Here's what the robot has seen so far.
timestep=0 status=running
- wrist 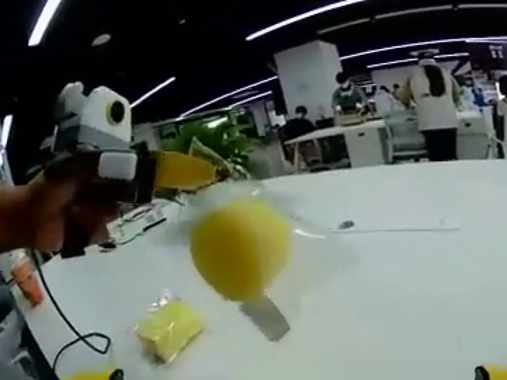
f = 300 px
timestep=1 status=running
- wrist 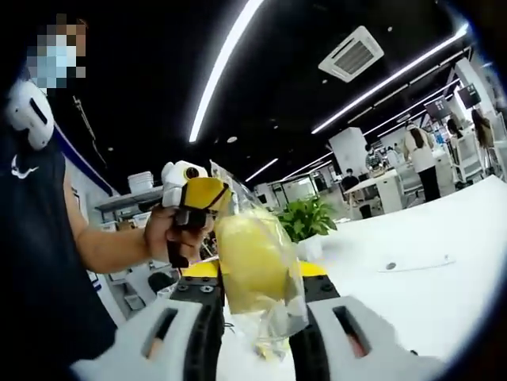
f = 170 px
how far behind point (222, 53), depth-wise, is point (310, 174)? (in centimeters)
388.8 centimetres
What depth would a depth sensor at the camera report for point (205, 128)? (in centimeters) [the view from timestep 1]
295.5 centimetres
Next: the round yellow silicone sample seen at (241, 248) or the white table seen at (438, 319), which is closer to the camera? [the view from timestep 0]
the round yellow silicone sample
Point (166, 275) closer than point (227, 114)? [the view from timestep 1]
yes
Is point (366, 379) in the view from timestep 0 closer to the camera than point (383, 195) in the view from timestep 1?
yes
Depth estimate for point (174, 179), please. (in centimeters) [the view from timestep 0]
22.9 centimetres
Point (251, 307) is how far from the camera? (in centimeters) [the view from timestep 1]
7.5 centimetres
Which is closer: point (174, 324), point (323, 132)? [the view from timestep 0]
point (174, 324)
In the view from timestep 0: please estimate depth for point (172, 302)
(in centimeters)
44.6 centimetres
